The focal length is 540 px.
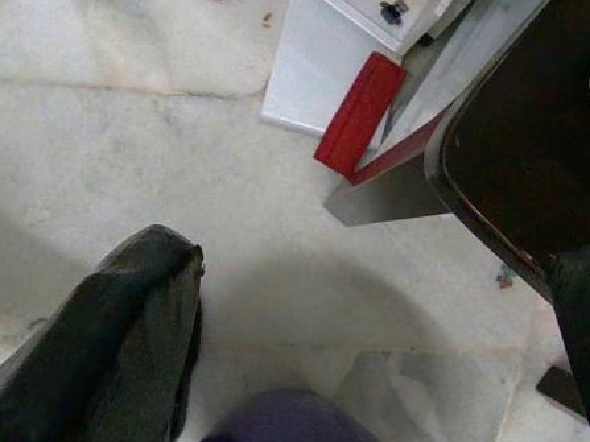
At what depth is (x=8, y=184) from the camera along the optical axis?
0.619 metres

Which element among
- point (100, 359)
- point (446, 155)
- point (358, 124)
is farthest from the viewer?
point (358, 124)

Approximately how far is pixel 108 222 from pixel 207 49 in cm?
22.9

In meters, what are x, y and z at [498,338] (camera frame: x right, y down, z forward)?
(0.254, 0.148, 0.649)

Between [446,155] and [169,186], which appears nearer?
[446,155]

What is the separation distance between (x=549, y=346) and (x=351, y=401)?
0.263 meters

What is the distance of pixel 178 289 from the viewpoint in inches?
3.34

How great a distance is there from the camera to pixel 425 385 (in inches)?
25.43

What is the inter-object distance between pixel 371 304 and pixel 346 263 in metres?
0.059

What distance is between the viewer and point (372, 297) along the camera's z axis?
2.104 ft

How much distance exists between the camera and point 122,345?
66 millimetres

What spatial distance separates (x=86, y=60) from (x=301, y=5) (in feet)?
0.823

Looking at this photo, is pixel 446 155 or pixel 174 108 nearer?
pixel 446 155

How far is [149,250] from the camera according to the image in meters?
0.088

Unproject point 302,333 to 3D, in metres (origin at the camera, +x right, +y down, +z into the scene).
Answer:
(0.009, 0.135, 0.637)

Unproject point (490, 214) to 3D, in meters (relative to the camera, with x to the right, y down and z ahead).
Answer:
(0.080, -0.003, 0.213)

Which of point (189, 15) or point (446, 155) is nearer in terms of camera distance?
point (446, 155)

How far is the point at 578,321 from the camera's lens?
86 mm

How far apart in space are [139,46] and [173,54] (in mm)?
39

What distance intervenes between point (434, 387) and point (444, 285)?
0.418 feet

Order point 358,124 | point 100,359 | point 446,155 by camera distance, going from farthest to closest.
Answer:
point 358,124, point 446,155, point 100,359

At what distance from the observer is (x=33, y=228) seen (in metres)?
0.621

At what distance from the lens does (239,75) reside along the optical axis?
628 millimetres
